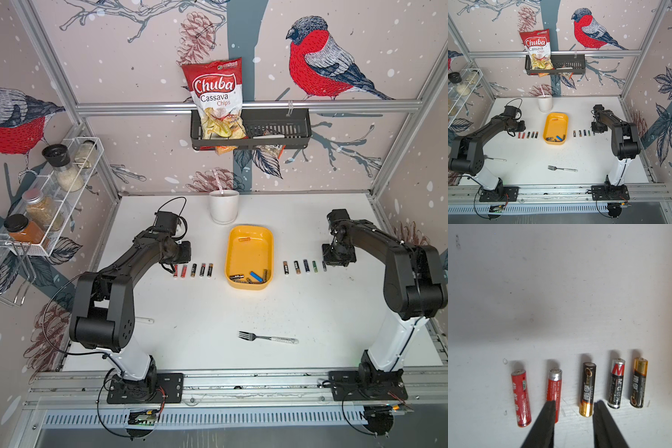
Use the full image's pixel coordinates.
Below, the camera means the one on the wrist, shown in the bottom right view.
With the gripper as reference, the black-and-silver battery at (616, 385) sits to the right.
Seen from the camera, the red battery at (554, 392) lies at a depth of 0.146 metres.
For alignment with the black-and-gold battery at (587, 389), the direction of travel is right.
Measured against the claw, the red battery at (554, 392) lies left.
